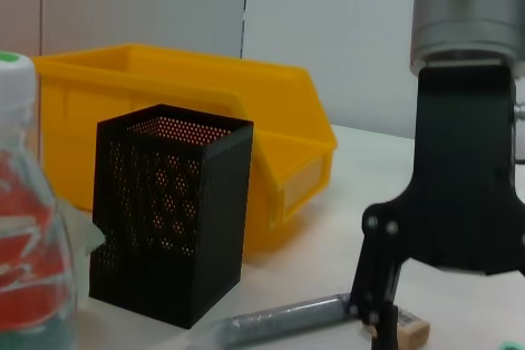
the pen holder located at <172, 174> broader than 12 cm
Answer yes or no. No.
